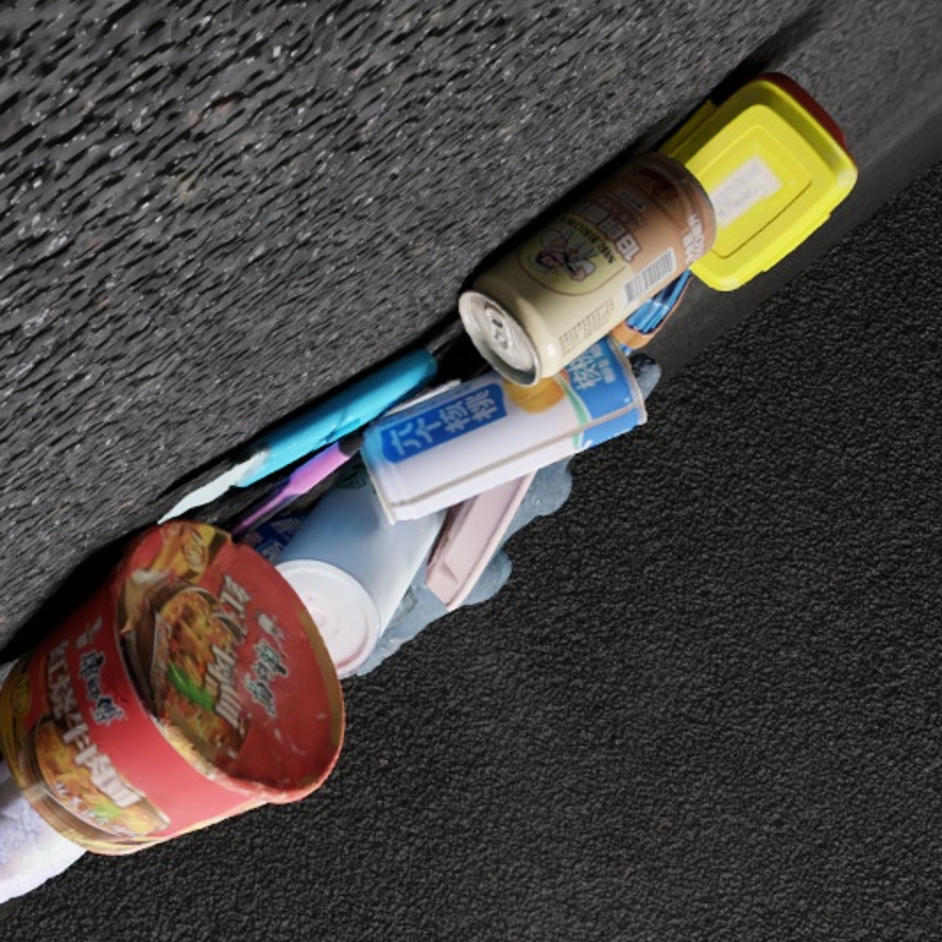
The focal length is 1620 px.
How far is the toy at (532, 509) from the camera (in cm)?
127.0
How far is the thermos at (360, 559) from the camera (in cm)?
87.4
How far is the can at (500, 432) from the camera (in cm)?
79.6
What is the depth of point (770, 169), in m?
0.77
